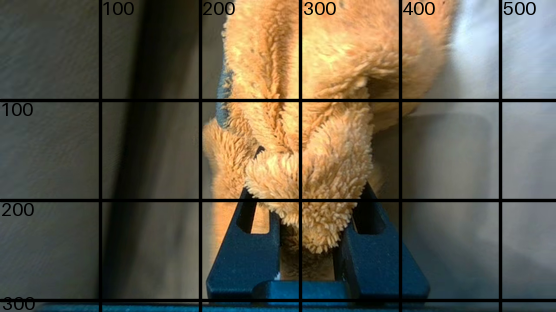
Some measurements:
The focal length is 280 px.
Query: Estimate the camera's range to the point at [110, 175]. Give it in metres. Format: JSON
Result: {"result_m": 0.206}
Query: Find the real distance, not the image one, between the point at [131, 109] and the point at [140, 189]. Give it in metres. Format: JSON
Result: {"result_m": 0.059}
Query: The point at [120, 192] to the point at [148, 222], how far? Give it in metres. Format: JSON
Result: {"result_m": 0.040}
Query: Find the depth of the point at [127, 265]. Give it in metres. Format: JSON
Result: {"result_m": 0.227}
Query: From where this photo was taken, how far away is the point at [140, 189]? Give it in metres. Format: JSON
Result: {"result_m": 0.206}
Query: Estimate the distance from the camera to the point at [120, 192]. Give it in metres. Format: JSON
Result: {"result_m": 0.222}
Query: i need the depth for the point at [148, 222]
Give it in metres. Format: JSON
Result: {"result_m": 0.205}
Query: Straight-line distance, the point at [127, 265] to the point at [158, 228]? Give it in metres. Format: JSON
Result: {"result_m": 0.060}
